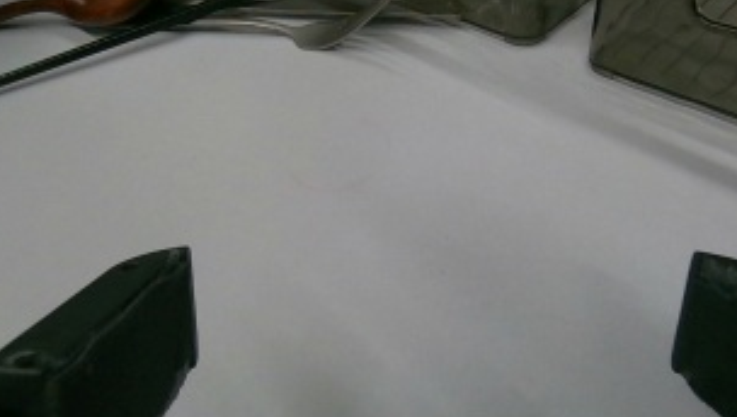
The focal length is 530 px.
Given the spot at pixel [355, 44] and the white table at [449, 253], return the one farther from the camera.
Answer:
The spot at pixel [355, 44]
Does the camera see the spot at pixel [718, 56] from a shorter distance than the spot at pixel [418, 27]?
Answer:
Yes
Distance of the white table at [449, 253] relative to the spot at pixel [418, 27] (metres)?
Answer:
0.130 m
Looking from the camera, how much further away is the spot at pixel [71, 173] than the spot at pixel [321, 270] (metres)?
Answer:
0.055 m
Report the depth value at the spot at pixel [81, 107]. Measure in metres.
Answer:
0.251 m
